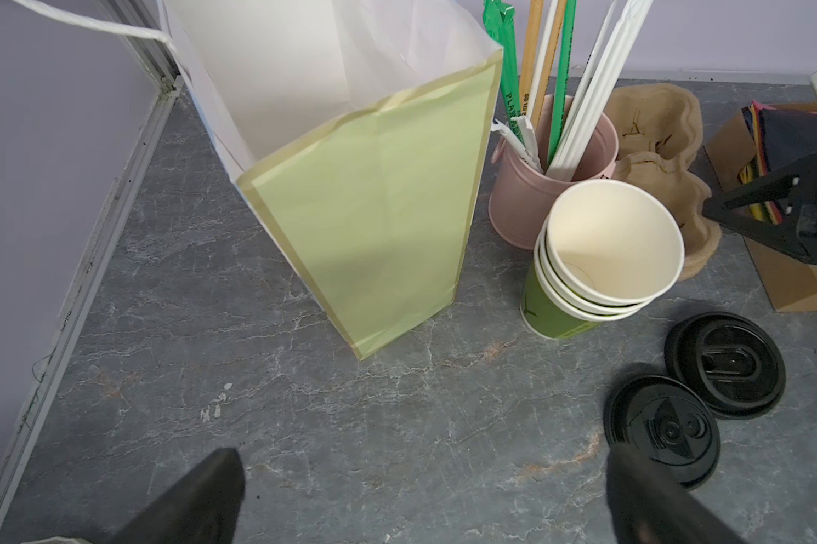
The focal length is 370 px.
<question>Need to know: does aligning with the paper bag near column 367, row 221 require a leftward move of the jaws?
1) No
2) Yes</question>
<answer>2</answer>
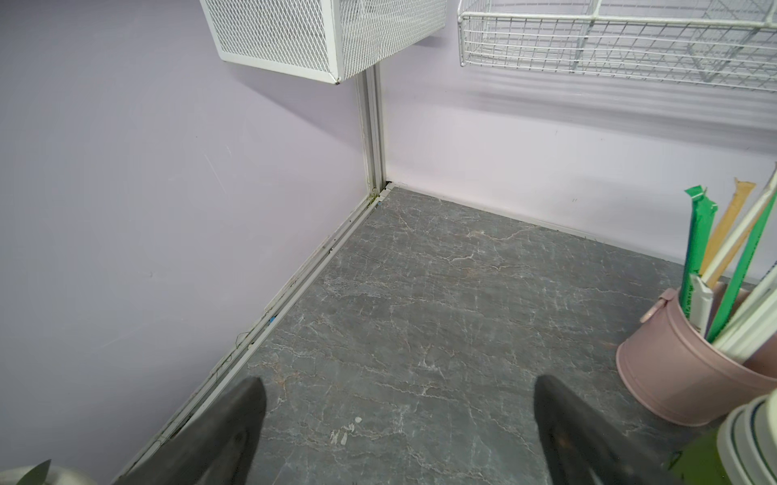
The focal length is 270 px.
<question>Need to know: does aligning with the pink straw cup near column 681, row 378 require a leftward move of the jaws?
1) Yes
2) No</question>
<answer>2</answer>
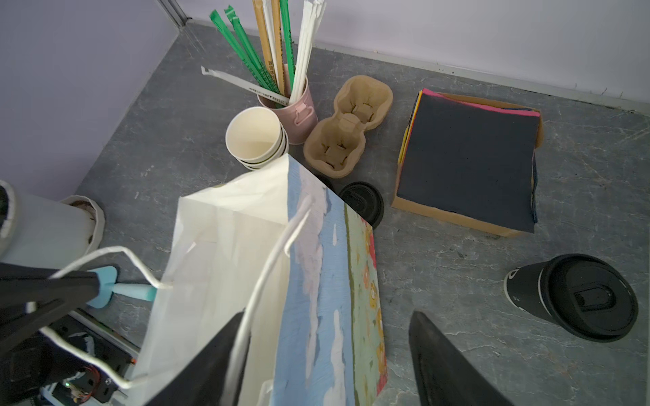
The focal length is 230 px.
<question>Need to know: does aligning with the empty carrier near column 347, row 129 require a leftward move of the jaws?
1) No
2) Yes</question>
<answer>1</answer>
